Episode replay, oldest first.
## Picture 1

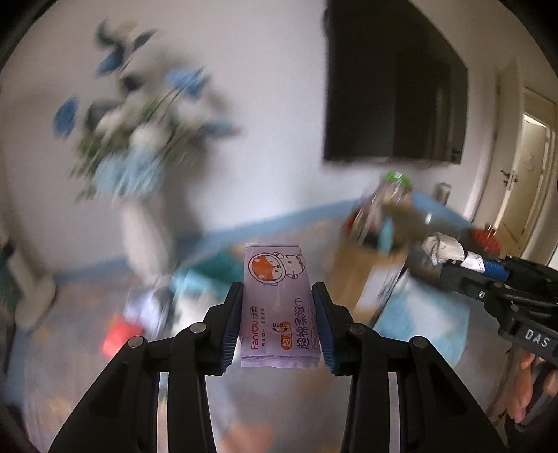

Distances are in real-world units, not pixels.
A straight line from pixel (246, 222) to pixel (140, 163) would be thirty centimetres long.
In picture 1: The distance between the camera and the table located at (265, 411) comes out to seventeen centimetres.
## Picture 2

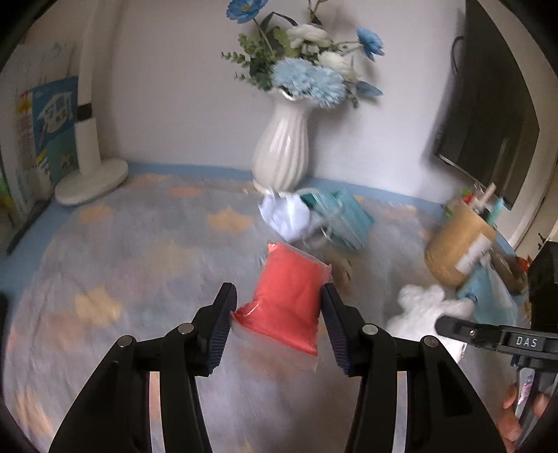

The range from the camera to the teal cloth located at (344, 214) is twenty-six centimetres.
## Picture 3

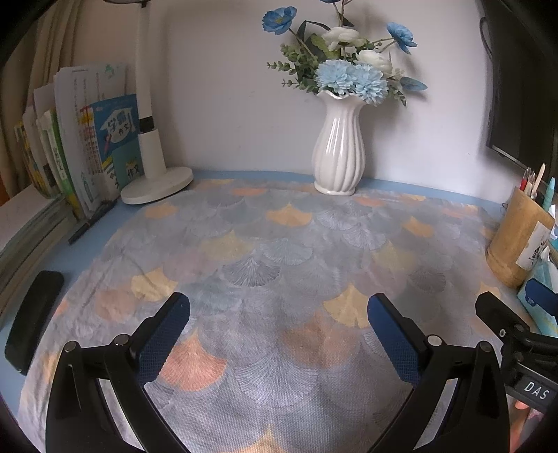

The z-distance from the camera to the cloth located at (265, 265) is twenty-one centimetres.
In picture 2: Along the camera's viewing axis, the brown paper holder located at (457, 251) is twenty-three centimetres out.
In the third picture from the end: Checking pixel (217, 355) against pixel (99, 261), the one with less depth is pixel (217, 355).
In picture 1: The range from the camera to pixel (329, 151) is thirty-eight centimetres.
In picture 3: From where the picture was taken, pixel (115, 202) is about thirty-three centimetres away.
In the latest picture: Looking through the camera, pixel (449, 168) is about thirty-eight centimetres away.
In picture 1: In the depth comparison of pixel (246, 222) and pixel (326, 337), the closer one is pixel (326, 337).
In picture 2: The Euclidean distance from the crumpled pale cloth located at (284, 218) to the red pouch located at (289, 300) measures fifteen centimetres.
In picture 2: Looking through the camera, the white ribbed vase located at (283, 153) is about thirty centimetres away.
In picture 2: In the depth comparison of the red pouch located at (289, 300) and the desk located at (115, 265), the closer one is the red pouch.
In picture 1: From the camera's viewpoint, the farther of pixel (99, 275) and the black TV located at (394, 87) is the black TV located at (394, 87).
